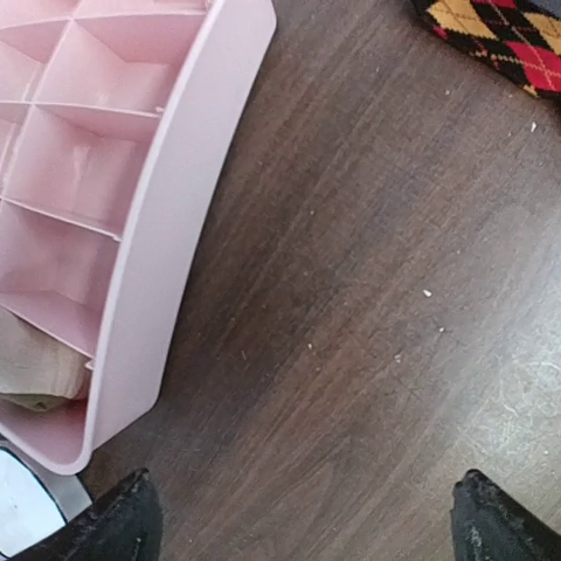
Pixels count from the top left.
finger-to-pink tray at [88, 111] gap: 209 millimetres
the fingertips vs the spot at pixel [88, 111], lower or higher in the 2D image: lower
